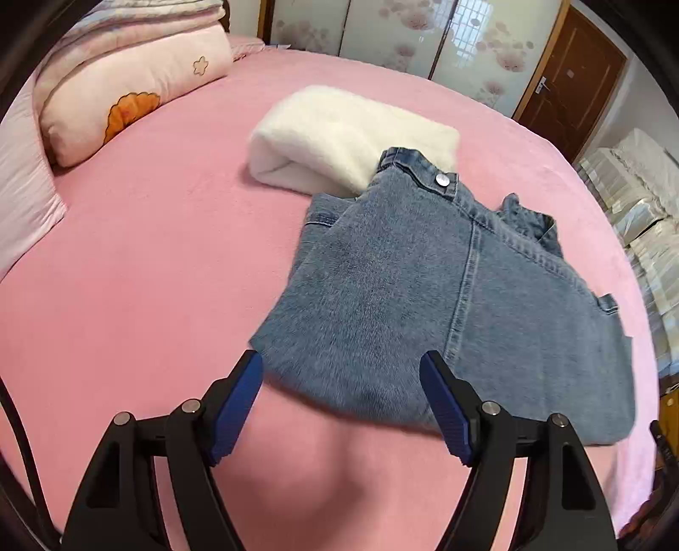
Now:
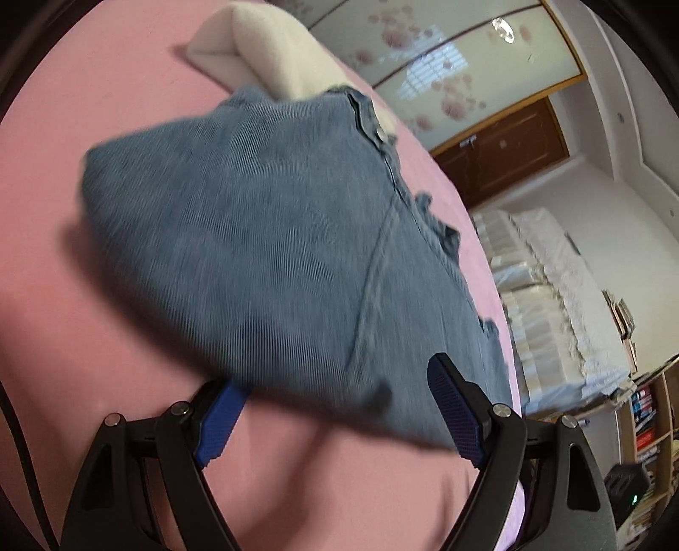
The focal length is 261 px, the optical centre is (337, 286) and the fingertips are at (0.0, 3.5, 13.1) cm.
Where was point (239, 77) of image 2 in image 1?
[308, 180]
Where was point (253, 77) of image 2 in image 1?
[318, 176]
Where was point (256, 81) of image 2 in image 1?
[322, 178]
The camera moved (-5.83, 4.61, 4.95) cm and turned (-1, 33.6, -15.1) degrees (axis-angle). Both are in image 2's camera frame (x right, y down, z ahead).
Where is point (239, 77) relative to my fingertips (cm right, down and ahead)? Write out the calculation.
Same point in image 1: (308, 180)
Lens distortion: too large to triangulate
Depth ≈ 16.7 cm
Right of the camera ≈ -8.9 cm
Down from the camera ≈ -19.1 cm
Offset = (right, down, depth) − fingertips = (-8.9, -19.1, 16.7) − (0.0, 3.5, 13.1) = (-8.9, -22.6, 3.6) cm
If I closed now, would that point be between the fingertips? no
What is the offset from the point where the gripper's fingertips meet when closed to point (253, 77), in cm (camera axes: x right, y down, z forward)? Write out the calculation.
Same point in image 1: (318, 176)
Lens distortion: too large to triangulate
Depth ≈ 17.1 cm
Right of the camera ≈ -7.6 cm
Down from the camera ≈ -19.2 cm
Offset = (right, down, depth) − fingertips = (-7.6, -19.2, 17.1) − (0.0, 3.5, 13.1) = (-7.6, -22.7, 4.0) cm
If I closed now, would that point be between the fingertips? no
